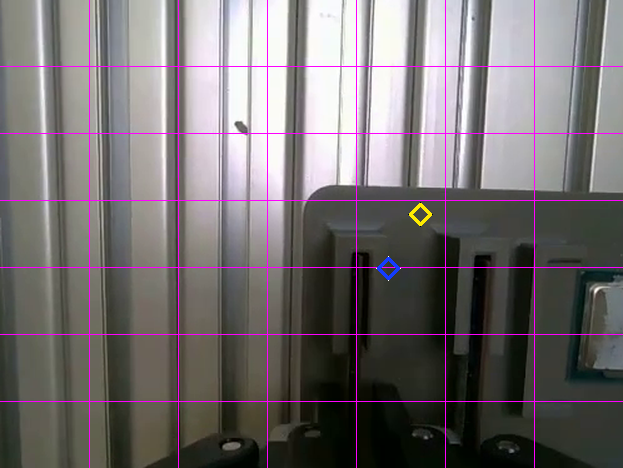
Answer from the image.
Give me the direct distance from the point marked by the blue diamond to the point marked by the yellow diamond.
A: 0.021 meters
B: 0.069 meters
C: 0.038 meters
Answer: A
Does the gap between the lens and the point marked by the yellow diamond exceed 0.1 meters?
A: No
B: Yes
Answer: B
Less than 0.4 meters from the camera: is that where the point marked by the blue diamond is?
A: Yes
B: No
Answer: A
